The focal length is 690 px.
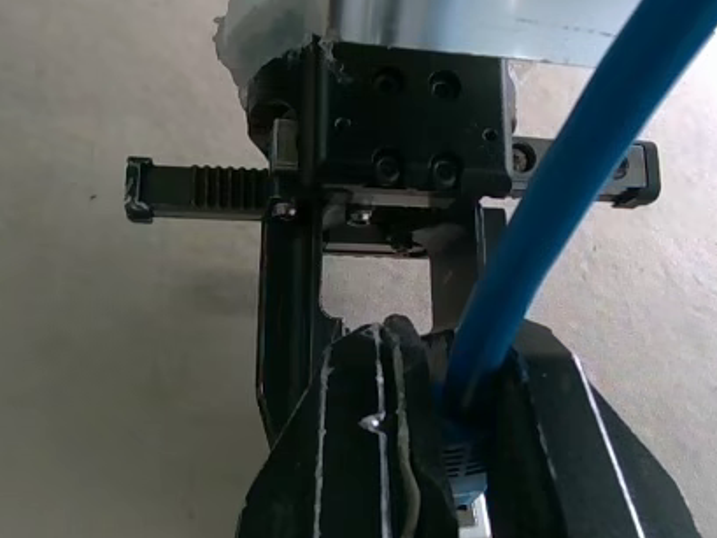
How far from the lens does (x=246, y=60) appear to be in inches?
5.16

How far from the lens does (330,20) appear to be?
78 millimetres

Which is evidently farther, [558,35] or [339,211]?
[339,211]

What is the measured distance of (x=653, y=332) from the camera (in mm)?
200

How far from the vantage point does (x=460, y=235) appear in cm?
15.0

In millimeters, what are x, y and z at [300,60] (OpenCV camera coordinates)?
(-11, -39, 127)

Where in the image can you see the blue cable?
(600, 144)

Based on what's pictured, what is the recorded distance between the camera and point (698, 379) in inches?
7.55

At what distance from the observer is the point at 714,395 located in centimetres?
19.0

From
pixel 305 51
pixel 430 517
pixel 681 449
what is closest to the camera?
pixel 430 517

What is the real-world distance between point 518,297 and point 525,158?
0.264ft

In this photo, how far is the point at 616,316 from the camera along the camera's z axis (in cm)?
20.0

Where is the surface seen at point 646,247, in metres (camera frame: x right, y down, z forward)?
(0.092, -0.007, 0.220)

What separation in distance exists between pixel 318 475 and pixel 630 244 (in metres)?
0.18

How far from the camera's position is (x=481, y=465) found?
0.08m

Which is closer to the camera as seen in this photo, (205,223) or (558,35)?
(558,35)

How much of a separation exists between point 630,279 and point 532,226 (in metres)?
0.16

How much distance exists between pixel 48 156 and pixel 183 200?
0.07 m
